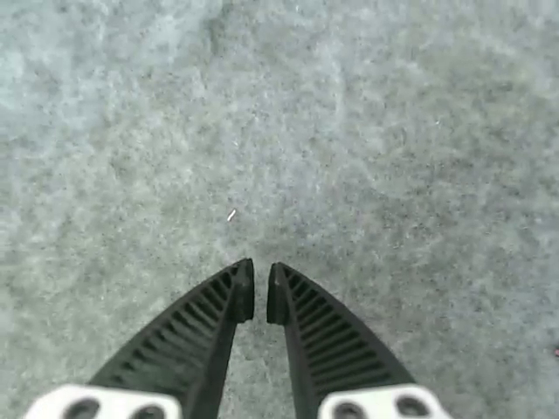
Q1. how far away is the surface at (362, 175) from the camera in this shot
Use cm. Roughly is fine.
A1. Around 15 cm.

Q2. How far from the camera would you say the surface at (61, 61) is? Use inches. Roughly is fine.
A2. Around 6 in.

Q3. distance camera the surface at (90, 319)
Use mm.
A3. Around 136 mm.

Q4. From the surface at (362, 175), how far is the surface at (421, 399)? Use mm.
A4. Around 89 mm.

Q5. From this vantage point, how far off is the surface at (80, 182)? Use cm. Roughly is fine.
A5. Around 15 cm.

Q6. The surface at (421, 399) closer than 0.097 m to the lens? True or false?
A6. True.

